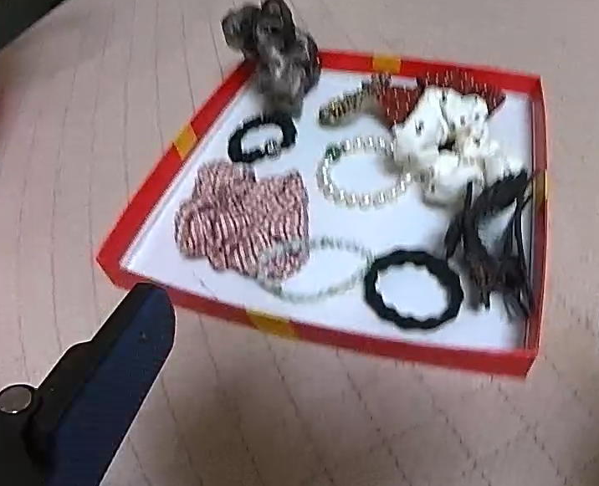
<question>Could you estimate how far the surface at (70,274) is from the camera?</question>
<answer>34.8 centimetres from the camera.</answer>
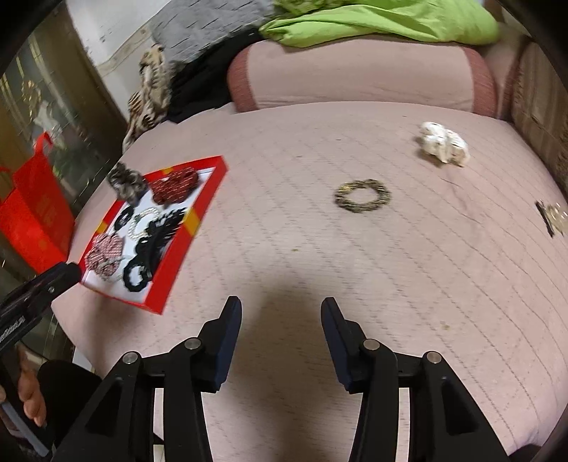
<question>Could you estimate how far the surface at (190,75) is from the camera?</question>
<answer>56.0 centimetres from the camera.</answer>
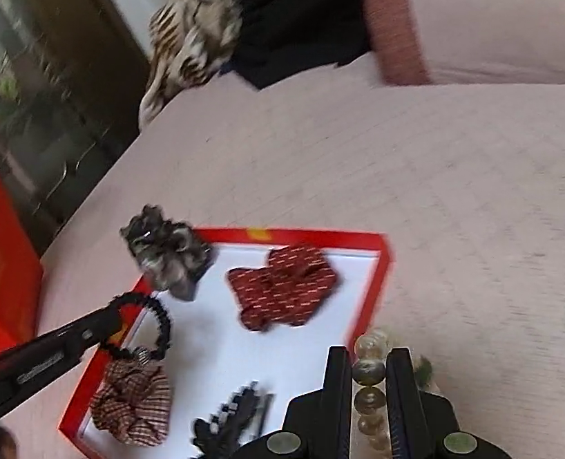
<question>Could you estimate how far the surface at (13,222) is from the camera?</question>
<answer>59.6 centimetres from the camera.</answer>
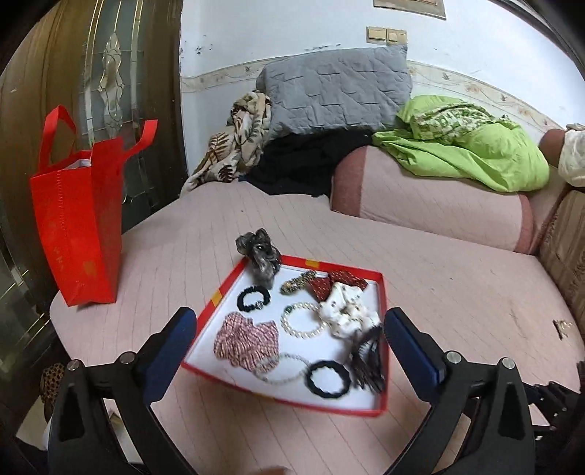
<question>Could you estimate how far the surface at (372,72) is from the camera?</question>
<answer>58.5 centimetres from the camera.</answer>
